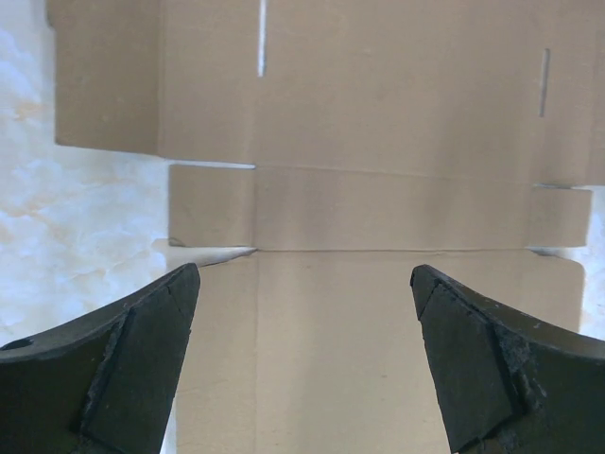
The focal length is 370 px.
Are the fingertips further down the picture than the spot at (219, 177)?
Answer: Yes
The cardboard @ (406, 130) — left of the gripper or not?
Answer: No
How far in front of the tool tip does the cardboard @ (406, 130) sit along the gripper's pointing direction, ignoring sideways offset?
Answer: 16.6 centimetres
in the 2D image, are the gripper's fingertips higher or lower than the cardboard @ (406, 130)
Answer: Lower
